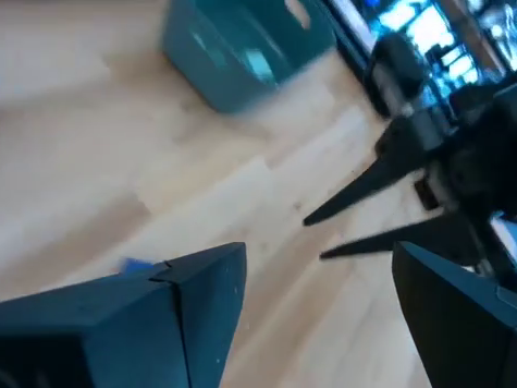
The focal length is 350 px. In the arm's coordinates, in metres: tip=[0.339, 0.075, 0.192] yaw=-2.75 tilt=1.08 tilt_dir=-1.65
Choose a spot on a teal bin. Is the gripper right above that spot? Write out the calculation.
Teal bin: pixel (236, 26)
Where the gripper would land: (115, 343)
Offset right in the picture ≈ 0.050 m
Offset up in the picture ≈ 0.393 m
Picture right, in the arm's axes = (cos(yaw), sin(yaw)) = (cos(-2.75), sin(-2.75)) = (-0.924, -0.382)
Picture up, in the arm's axes = (-sin(yaw), cos(yaw)) = (0.382, -0.924)
Move = offset right × picture right + offset up × picture up = 0.050 × (-0.924, -0.382) + 0.393 × (0.382, -0.924) = (0.104, -0.382) m
Goal = tip + move = (0.339, 0.075) + (0.104, -0.382) = (0.443, -0.307) m
Length of the move = √(0.104² + (-0.382)²) = 0.396 m
Lined up (within 0.02 m)? 0.396 ≥ 0.02, so no
